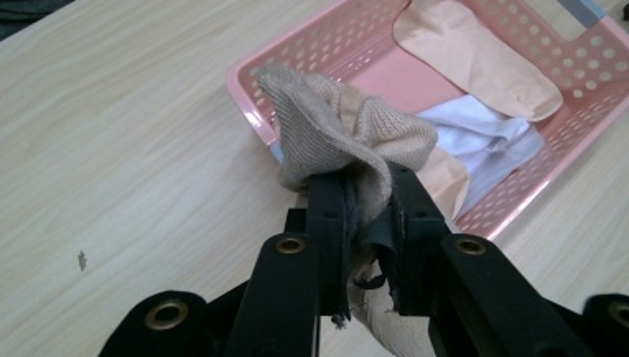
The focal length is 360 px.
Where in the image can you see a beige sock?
(336, 127)

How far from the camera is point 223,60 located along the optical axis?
351mm

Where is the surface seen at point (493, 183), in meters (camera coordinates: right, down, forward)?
(0.166, 0.005, 0.324)

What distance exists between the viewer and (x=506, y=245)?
1.061 feet

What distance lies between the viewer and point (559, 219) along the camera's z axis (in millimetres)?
334

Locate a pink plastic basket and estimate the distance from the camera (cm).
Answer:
[605,45], 30.0 cm

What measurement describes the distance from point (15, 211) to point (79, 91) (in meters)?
0.117

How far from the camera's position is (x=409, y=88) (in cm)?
35.4

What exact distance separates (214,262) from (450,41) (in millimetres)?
318

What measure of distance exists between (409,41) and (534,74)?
0.443 ft

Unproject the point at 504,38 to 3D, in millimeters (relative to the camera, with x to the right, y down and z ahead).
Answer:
(203, -150, 369)

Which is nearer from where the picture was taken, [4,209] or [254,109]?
[254,109]

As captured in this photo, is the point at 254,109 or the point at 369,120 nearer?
the point at 369,120

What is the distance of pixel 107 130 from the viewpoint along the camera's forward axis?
0.326 meters

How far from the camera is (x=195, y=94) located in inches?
13.39

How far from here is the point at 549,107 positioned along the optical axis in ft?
1.121

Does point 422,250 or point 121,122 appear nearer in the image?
point 422,250

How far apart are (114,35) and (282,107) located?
0.335m

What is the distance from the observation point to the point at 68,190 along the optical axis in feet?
1.018
